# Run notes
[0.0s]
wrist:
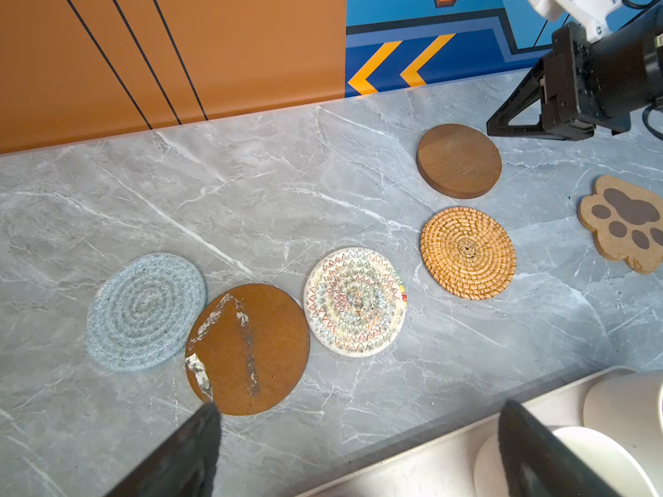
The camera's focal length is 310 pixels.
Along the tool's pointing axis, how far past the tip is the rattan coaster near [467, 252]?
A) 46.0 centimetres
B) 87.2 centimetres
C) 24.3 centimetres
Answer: C
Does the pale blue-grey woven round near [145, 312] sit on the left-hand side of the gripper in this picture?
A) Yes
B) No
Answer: A
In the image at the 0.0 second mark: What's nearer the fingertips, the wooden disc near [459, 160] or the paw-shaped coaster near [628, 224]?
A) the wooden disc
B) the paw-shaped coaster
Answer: A
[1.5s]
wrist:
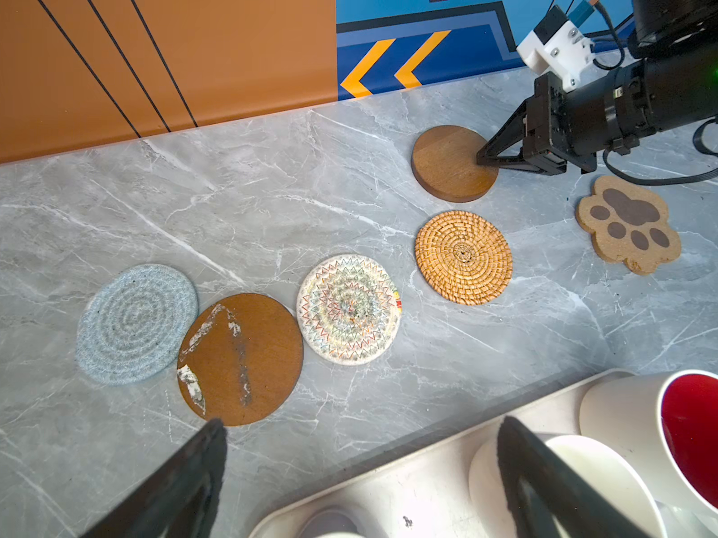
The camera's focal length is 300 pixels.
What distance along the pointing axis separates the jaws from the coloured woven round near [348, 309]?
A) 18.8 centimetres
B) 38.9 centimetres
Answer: A
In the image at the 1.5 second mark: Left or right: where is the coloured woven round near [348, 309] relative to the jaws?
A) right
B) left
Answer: B
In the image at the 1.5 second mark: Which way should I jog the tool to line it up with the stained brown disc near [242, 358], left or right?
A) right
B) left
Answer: B
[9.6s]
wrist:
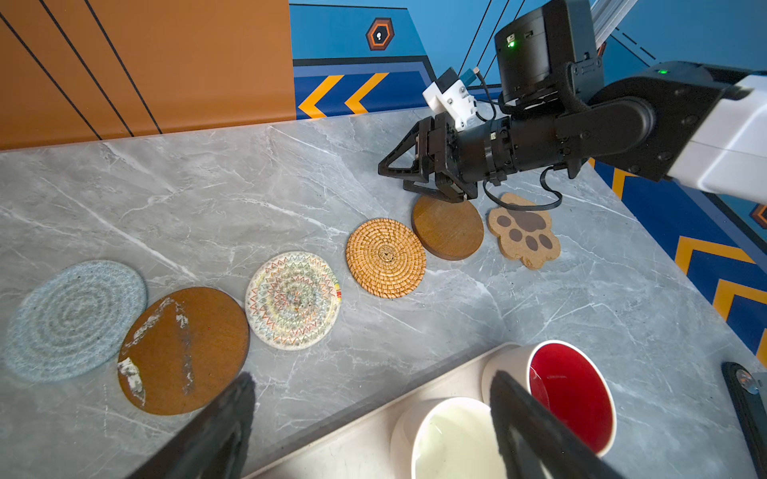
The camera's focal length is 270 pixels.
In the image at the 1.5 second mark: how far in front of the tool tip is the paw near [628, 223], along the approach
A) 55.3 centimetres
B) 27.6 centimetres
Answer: B
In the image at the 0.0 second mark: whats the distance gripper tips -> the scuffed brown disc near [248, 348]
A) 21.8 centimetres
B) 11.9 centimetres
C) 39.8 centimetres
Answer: A
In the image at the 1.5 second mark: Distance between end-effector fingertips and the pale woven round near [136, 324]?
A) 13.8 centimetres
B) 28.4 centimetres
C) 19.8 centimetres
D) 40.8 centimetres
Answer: B
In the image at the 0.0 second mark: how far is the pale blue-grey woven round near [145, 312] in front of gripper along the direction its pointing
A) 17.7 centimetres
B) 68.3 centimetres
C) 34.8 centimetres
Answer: A
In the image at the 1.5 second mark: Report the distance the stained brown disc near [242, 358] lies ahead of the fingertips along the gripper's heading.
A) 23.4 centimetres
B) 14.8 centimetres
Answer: B
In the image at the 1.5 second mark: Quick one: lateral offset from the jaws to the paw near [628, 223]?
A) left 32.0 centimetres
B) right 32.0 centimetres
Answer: B
